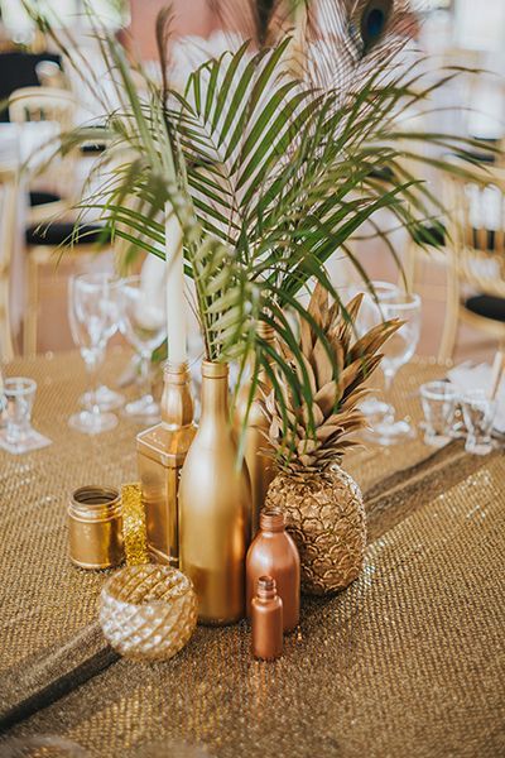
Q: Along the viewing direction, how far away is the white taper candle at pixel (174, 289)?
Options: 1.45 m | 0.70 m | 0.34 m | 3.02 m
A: 1.45 m
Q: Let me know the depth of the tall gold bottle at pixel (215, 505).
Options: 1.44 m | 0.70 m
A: 1.44 m
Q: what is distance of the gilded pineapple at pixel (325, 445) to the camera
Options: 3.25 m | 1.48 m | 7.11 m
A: 1.48 m
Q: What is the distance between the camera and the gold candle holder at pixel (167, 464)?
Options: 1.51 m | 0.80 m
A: 1.51 m
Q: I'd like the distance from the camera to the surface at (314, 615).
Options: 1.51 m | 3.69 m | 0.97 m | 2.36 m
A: 1.51 m
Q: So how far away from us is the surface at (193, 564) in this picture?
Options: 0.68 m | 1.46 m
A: 1.46 m
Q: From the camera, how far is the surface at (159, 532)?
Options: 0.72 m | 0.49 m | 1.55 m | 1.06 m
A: 1.55 m
